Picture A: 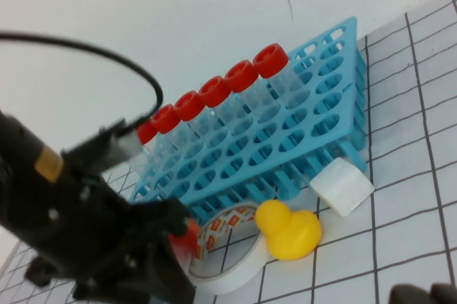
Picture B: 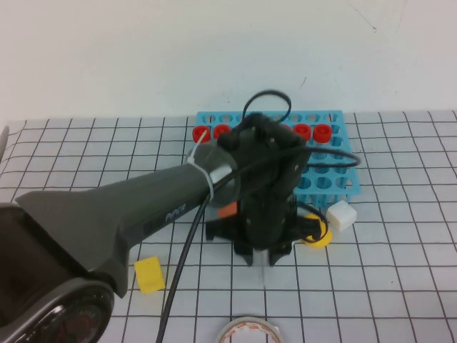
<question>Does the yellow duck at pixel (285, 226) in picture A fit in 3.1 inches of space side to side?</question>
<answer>yes</answer>
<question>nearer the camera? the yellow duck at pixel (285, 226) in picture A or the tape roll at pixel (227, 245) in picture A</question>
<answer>the yellow duck</answer>
